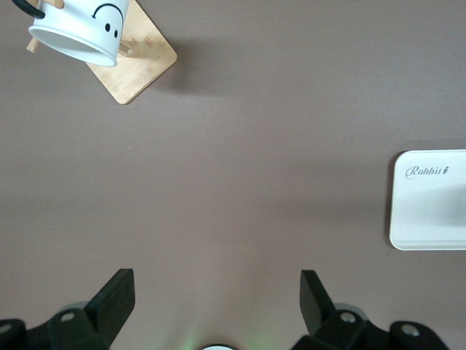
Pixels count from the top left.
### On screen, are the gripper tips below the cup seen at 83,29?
Yes.

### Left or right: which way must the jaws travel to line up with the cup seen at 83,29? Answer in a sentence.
To line up with the cup seen at 83,29, the gripper must shift left.

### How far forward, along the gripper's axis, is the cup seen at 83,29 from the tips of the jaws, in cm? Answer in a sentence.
In the pointing direction, the distance still to close between the jaws and the cup seen at 83,29 is 16.0 cm.

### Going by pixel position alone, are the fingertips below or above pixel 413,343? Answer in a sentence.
The fingertips appear above pixel 413,343 in the image.

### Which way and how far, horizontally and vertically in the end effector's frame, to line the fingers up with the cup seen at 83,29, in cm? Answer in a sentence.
The alignment correction needed for the cup seen at 83,29 in the gripper's frame is 15.6 cm to the left and 21.1 cm up.

